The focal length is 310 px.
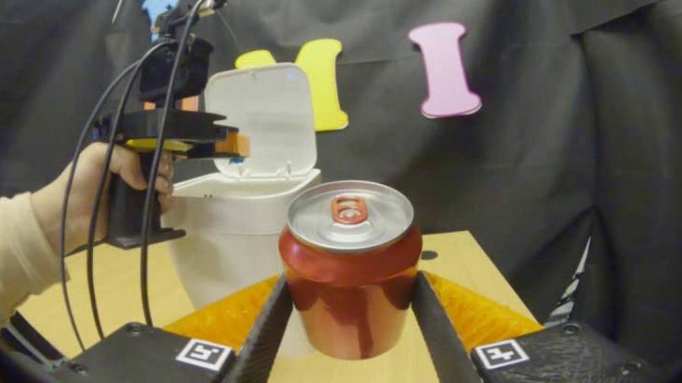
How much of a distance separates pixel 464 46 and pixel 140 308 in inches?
42.40

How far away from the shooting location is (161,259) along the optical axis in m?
0.728

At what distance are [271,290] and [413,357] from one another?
0.364 meters

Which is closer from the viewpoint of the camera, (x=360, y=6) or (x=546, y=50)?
(x=546, y=50)

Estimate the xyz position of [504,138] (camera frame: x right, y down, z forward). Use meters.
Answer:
(0.447, -0.150, 0.717)

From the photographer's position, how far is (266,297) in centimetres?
12.3

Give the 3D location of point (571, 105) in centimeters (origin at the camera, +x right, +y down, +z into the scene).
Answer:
(64.0, -24.0, 61.4)

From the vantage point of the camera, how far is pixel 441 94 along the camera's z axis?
0.724 m

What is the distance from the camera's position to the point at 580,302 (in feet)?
2.309

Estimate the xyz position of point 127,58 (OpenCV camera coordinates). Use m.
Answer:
(-0.960, -0.602, 0.936)

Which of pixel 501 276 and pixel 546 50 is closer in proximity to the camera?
pixel 501 276

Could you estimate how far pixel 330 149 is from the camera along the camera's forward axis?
33.97 inches

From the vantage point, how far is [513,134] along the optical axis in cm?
70.6

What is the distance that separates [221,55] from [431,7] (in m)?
0.723

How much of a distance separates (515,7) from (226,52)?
0.954 metres

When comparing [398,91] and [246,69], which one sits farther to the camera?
[398,91]

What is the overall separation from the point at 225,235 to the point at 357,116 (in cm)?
60.8

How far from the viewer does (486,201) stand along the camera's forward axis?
775 mm

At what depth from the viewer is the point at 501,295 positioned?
1.574ft

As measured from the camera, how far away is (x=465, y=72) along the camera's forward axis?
0.692 metres

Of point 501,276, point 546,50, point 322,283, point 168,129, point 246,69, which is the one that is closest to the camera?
point 322,283

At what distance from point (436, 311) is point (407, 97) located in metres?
0.753

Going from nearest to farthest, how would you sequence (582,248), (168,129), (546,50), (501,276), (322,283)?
1. (322,283)
2. (168,129)
3. (501,276)
4. (546,50)
5. (582,248)
